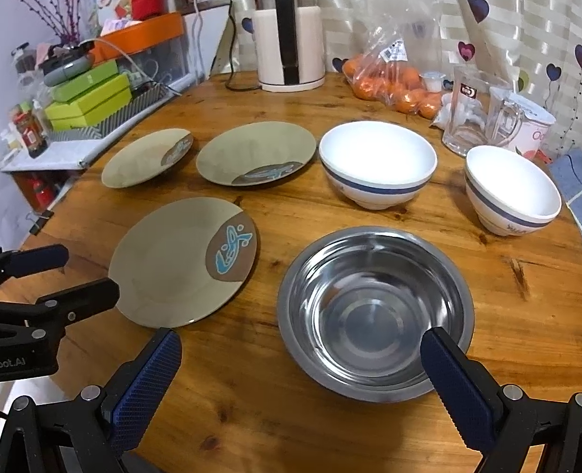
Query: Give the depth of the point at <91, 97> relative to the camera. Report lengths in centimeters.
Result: That's 48.1 cm.
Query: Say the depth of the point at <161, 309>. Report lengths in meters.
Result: The depth is 0.218 m.
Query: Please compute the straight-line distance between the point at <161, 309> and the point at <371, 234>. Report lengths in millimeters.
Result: About 178 mm, straight-line.
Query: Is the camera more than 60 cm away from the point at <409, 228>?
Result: No
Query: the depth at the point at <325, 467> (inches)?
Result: Roughly 5.4 in from the viewpoint.
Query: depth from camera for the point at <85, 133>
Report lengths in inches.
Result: Maybe 20.4 in.
